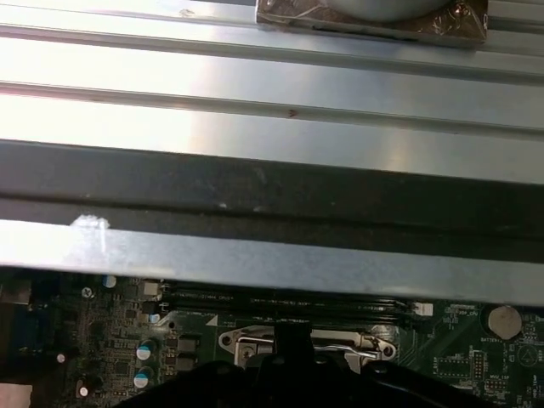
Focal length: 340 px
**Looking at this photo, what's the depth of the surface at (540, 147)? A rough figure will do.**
0.24 m

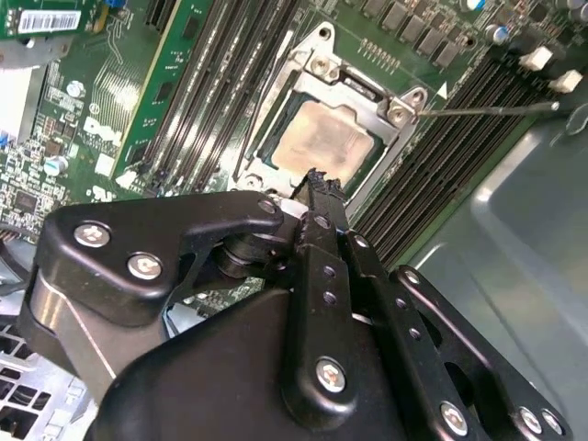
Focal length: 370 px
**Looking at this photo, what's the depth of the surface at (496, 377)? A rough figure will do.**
0.09 m

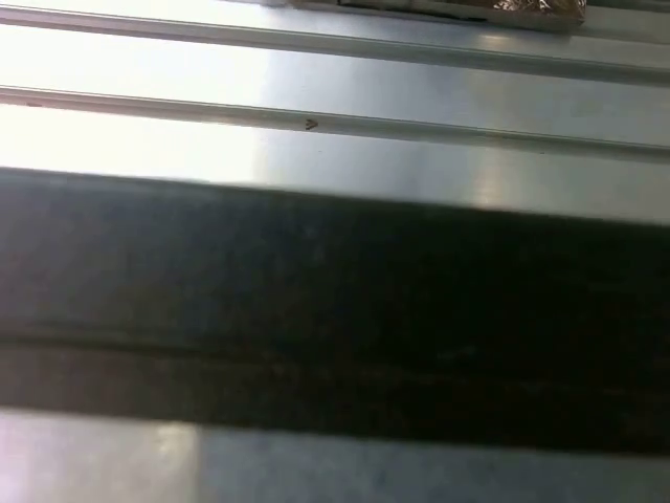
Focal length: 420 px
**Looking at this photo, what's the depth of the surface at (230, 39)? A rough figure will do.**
0.20 m

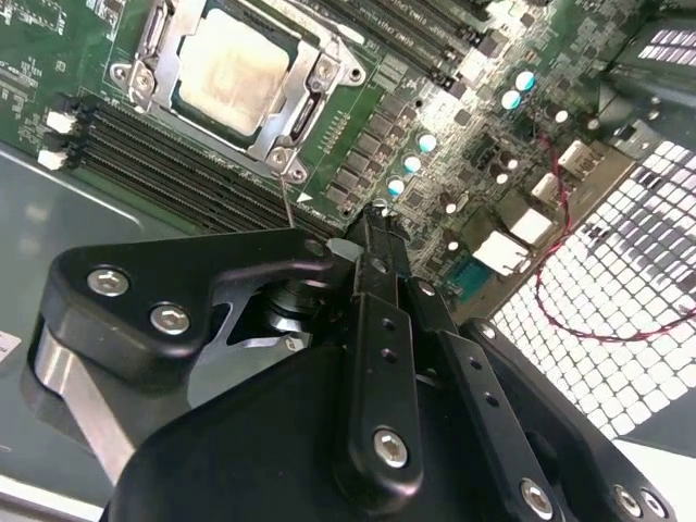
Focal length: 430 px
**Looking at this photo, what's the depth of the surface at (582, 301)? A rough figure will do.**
0.17 m

